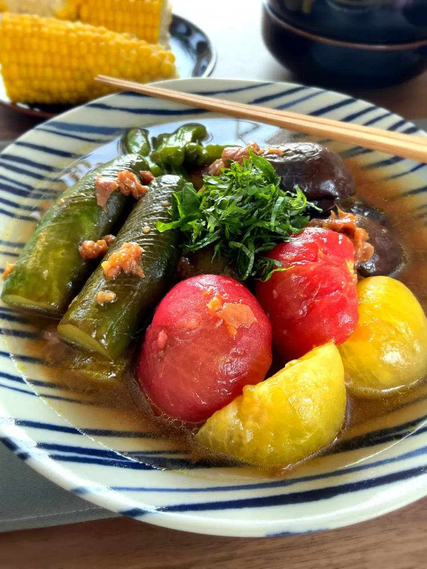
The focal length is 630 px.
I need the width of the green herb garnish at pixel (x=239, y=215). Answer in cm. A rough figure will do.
Maybe 6 cm.
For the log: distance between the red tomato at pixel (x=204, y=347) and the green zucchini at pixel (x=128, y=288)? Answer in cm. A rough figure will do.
I'd say 4 cm.
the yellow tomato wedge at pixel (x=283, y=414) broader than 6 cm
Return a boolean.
False
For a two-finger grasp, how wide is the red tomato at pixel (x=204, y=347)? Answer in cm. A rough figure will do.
It's about 5 cm across.
